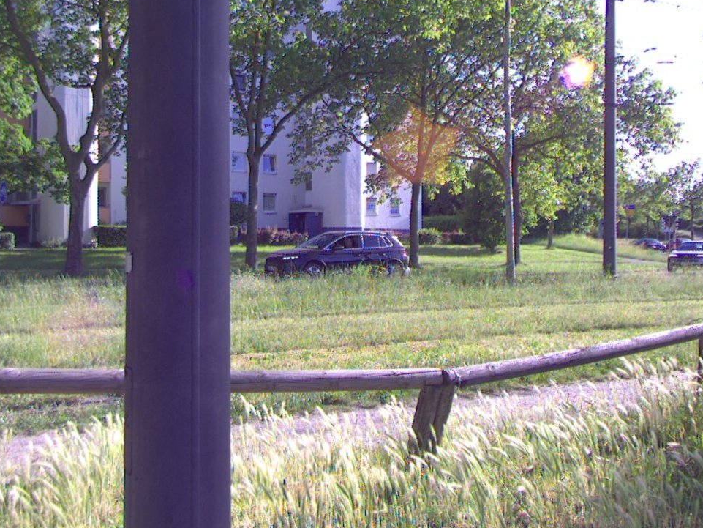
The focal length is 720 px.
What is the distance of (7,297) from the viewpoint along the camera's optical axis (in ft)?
35.0

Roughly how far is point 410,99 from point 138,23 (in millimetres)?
34820

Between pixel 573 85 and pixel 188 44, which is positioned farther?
pixel 573 85

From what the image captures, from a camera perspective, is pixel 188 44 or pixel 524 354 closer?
pixel 188 44

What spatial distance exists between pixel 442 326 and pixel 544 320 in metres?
1.84

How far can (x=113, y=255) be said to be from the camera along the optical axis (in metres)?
2.05

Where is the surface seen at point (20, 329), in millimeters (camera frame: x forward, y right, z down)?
(9241, -4380, 840)

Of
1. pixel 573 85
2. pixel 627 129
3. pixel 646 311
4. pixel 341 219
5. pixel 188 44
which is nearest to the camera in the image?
pixel 188 44

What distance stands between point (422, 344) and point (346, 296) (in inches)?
199

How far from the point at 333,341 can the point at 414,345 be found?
948 mm

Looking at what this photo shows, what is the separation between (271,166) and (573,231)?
29084mm

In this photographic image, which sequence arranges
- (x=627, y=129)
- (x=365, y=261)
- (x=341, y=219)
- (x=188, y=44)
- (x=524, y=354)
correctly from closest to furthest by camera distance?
(x=188, y=44), (x=524, y=354), (x=365, y=261), (x=627, y=129), (x=341, y=219)

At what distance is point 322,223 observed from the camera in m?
52.7

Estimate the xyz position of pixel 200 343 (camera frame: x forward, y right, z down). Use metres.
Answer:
(8.26, -1.75, 0.88)

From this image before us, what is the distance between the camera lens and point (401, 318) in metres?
10.1

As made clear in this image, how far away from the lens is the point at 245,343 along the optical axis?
27.8ft

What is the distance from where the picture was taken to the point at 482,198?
5078cm

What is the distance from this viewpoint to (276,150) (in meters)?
53.1

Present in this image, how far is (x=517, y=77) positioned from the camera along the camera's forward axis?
3606 cm

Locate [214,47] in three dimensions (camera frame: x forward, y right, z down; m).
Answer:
(2.14, -0.42, -0.64)

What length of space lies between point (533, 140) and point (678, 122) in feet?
24.1

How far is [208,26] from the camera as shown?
2.09m

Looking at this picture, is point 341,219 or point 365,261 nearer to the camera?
point 365,261
